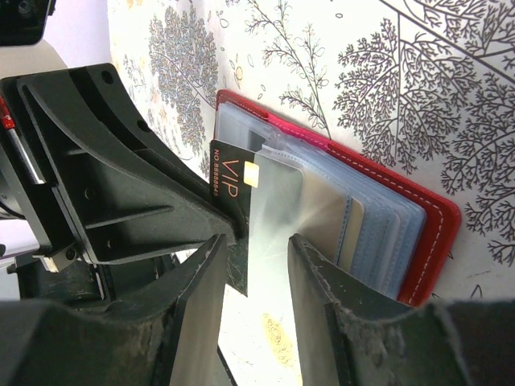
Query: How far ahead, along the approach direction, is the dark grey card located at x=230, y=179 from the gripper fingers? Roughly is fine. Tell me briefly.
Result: 33 millimetres along the approach axis.
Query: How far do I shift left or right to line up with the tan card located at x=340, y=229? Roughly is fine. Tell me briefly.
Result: About 30 millimetres right, I think.
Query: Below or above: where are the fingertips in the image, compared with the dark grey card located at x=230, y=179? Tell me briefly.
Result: In the image, the fingertips are below the dark grey card located at x=230, y=179.
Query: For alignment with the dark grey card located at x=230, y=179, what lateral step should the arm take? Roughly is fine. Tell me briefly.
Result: For the dark grey card located at x=230, y=179: 13 millimetres left.
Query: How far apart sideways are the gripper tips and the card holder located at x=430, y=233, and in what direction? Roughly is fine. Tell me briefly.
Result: Maybe 54 millimetres right.
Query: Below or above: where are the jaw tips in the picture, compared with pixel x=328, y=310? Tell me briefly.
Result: The jaw tips appear above pixel x=328, y=310 in the picture.
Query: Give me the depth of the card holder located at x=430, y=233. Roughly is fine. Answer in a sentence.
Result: The camera is 107 millimetres from the card holder located at x=430, y=233.
